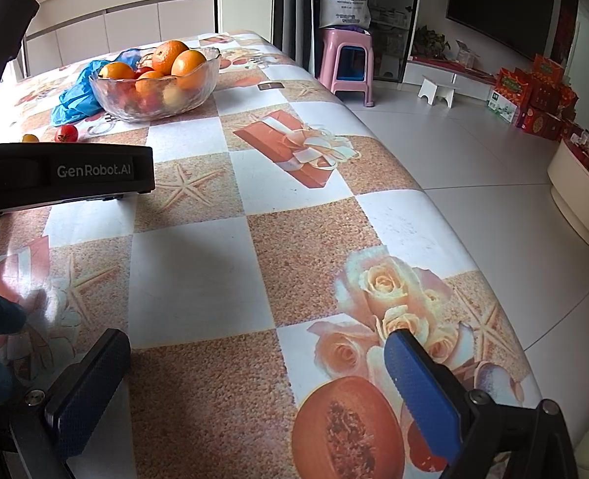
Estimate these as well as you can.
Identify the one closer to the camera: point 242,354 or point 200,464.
point 200,464

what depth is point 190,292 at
about 12.6 centimetres

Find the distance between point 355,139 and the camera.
about 22.0 centimetres

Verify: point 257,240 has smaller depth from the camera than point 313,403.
nope

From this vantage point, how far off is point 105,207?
about 15.6 centimetres

